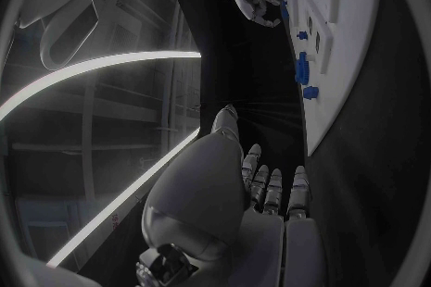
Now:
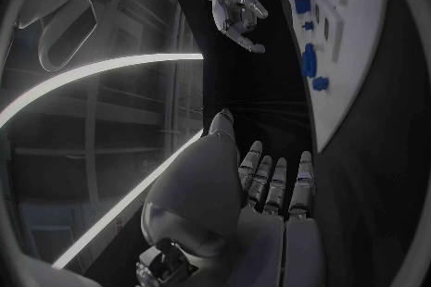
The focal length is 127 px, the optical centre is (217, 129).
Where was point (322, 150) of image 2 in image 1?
[311, 154]
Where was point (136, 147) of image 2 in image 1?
[133, 144]
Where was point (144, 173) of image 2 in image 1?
[140, 170]
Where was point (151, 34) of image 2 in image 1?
[150, 31]
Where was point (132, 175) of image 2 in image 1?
[128, 172]
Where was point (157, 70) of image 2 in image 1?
[154, 68]
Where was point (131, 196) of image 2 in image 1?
[127, 193]
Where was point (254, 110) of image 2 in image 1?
[250, 111]
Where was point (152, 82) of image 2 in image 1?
[150, 79]
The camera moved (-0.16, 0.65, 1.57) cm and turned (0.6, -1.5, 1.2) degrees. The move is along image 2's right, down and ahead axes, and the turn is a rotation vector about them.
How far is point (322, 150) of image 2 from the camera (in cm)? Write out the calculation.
Match in image 1: (311, 154)
Lens distortion: too large to triangulate
Depth ≈ 19.2 cm
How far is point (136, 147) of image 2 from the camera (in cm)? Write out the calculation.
Match in image 1: (133, 144)
Lens distortion: too large to triangulate
Depth ≈ 194.8 cm
